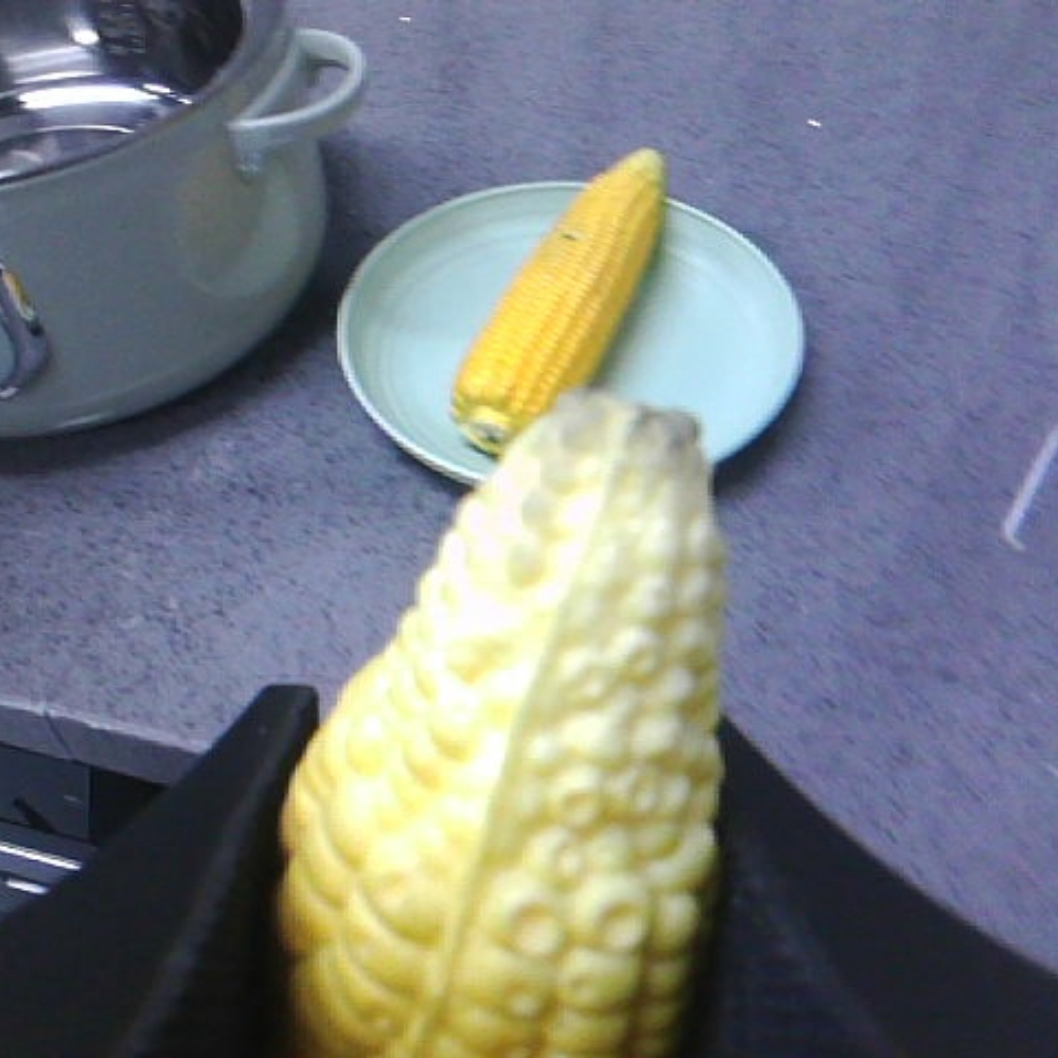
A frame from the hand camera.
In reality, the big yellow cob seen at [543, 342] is 2 inches wide.
